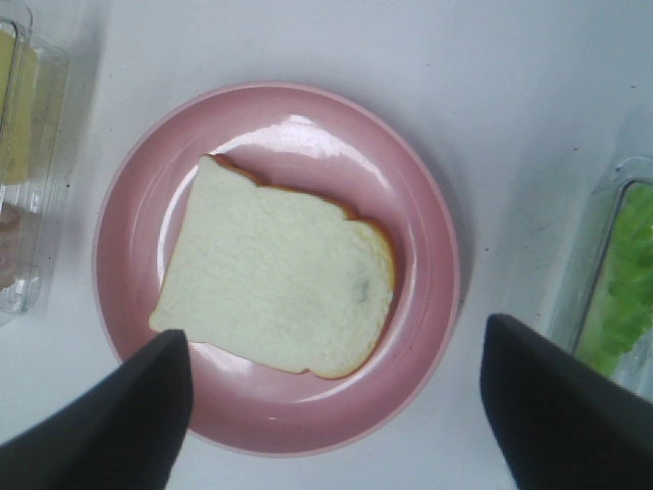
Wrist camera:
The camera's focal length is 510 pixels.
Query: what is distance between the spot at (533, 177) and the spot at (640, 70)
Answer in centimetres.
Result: About 8.0 centimetres, straight-line.
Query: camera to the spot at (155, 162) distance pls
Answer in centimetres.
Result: The spot at (155, 162) sits about 30.1 centimetres away.
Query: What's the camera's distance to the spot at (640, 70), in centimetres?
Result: About 28.4 centimetres.
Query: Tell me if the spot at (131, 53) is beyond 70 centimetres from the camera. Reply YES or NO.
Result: NO
